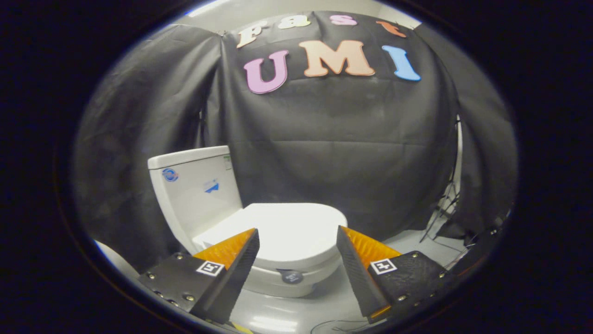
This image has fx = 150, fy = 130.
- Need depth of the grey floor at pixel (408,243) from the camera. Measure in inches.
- 25.0 in
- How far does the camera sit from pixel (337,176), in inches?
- 24.5 in
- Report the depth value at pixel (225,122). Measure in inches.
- 27.3 in
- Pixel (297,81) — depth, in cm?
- 56.4 cm
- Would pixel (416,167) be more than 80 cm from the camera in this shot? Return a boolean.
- false
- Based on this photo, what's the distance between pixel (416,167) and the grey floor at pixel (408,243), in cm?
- 53.8 cm
